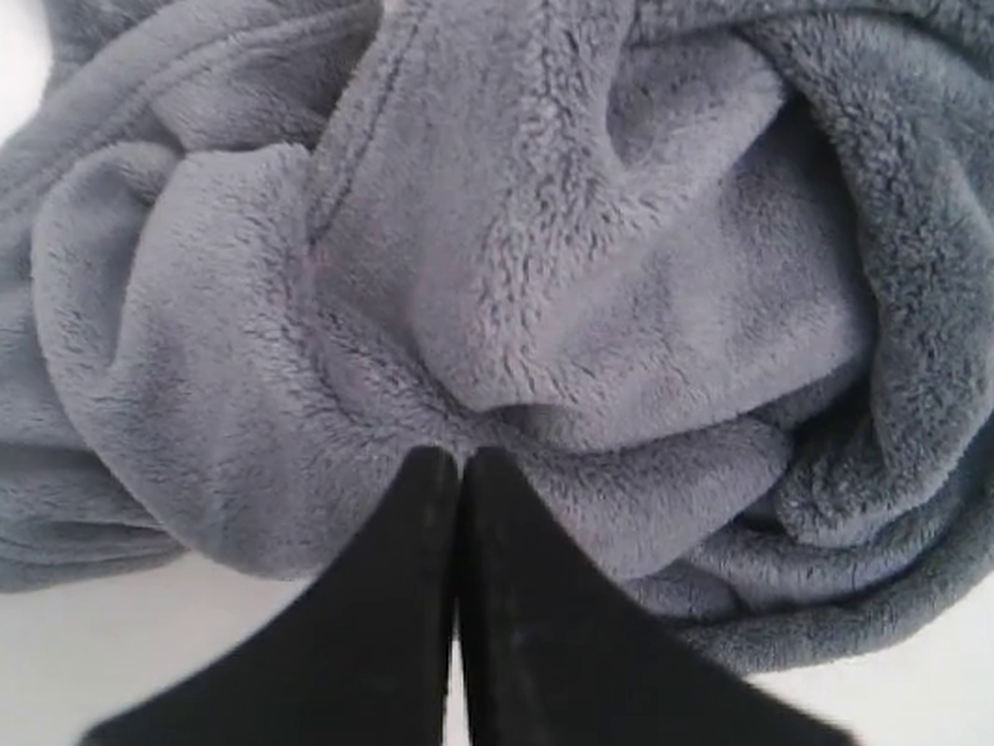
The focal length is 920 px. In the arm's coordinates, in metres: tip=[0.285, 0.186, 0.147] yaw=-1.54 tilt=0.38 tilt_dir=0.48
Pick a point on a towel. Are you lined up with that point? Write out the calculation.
Towel: at (662, 210)
Where the gripper would land: (528, 418)
Offset right in the picture ≈ 0.027 m
Offset up in the picture ≈ 0.049 m
Picture right, in the arm's axes = (cos(yaw), sin(yaw)) = (cos(-1.54), sin(-1.54)) = (0.031, -1.000)
Picture up, in the arm's axes = (-sin(yaw), cos(yaw)) = (1.000, 0.031)
Move = offset right · picture right + offset up · picture up = 0.027 · (0.031, -1.000) + 0.049 · (1.000, 0.031) = (0.050, -0.025) m
Goal = tip + move = (0.285, 0.186) + (0.050, -0.025) = (0.335, 0.161) m
Length of the move = √(0.050² + (-0.025)²) = 0.056 m
Lined up (within 0.02 m)? 0.056 ≥ 0.02, so no
